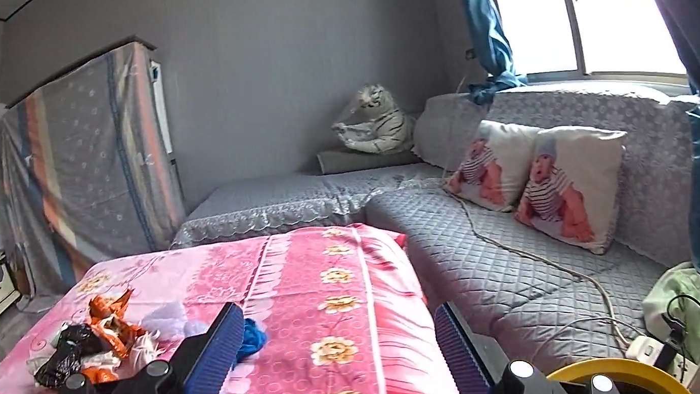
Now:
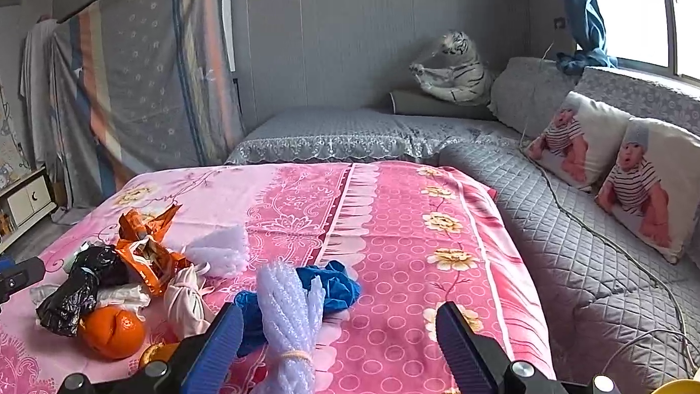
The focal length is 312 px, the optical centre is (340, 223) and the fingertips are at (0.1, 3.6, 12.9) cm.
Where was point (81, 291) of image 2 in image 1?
[68, 358]
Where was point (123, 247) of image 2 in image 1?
[95, 323]
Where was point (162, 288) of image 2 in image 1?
[127, 353]
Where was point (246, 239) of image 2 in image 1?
[185, 310]
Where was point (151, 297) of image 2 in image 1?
[120, 359]
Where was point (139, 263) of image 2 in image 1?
[108, 334]
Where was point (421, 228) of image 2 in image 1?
[318, 283]
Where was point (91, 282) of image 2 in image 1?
[75, 351]
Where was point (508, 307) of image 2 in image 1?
[384, 333]
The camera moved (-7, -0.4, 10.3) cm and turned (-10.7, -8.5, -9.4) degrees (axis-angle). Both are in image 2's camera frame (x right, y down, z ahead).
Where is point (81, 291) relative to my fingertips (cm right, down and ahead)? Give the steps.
Match in image 1: (68, 358)
Lens distortion: too large to triangulate
Depth by eye: about 21.1 cm
Right of the camera: about -24.4 cm
Down from the camera: about 6.4 cm
Offset = (right, down, depth) - fingertips = (-24.4, 6.4, 21.1) - (0.1, 3.6, 12.9) = (-24.5, 2.8, 8.2) cm
Between the fingers? no
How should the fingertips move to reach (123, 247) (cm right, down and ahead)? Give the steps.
Match in image 1: (95, 323)
Lens distortion: too large to triangulate
Depth by eye: about 23.9 cm
Right of the camera: about -20.3 cm
Down from the camera: about 2.3 cm
Offset = (right, down, depth) - fingertips = (-20.3, 2.3, 23.9) - (0.1, 3.6, 12.9) = (-20.4, -1.3, 11.0) cm
Between the fingers? no
